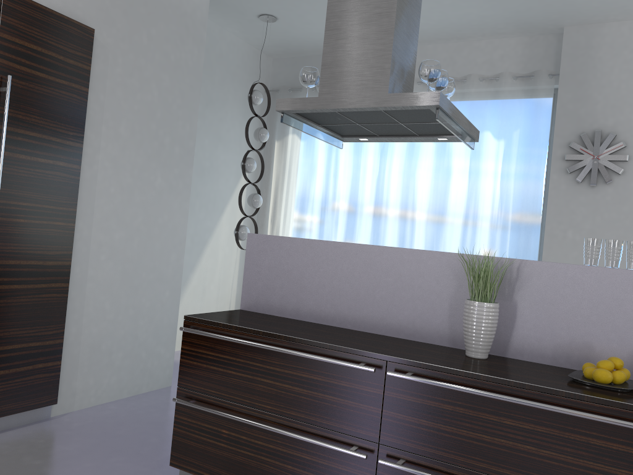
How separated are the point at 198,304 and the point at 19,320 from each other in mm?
2828

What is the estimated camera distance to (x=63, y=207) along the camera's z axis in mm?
3404

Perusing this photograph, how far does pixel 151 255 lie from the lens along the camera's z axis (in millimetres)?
4169

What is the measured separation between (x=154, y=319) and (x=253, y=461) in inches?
79.3

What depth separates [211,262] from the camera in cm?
614

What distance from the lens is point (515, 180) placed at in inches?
211

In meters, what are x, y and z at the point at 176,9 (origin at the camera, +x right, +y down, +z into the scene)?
(-1.07, -1.74, 4.18)

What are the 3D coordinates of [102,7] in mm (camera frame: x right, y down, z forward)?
(-1405, -1511, 3607)

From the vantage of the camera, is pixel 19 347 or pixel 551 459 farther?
pixel 19 347

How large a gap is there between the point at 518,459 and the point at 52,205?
9.46ft

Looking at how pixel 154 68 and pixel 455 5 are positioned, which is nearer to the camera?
pixel 154 68

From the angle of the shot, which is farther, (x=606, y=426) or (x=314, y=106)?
(x=314, y=106)

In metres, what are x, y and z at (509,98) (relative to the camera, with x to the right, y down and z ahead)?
(1.88, -1.36, 5.36)

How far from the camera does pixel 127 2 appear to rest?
12.4 feet

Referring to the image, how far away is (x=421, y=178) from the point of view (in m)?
5.78

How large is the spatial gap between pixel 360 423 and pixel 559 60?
14.5 feet

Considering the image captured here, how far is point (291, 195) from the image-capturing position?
653 centimetres

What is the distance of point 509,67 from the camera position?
17.9 feet

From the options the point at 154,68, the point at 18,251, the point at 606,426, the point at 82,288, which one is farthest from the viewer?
the point at 154,68

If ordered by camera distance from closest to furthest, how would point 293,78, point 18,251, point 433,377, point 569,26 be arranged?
point 433,377, point 18,251, point 569,26, point 293,78

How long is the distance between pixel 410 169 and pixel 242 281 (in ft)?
7.98

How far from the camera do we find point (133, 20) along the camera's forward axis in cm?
383

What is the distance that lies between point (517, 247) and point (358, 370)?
3463 mm
